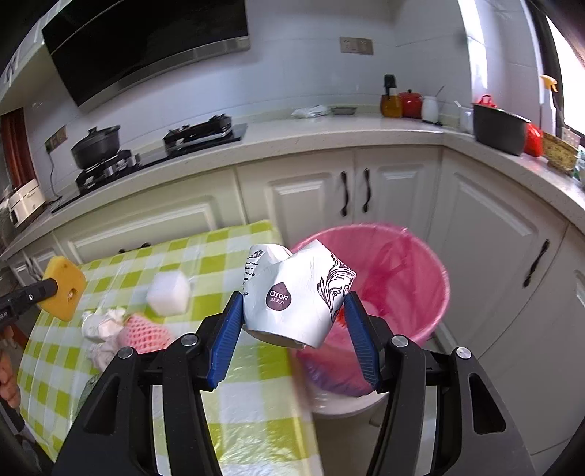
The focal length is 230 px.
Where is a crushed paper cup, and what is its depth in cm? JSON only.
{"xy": [293, 294], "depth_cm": 10.0}
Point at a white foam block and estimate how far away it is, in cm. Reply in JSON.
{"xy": [167, 296], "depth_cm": 32.0}
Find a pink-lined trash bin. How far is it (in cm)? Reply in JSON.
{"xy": [401, 283], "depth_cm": 37.4}
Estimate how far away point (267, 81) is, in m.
0.82
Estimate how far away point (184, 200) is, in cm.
51.7
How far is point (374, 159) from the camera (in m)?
0.53
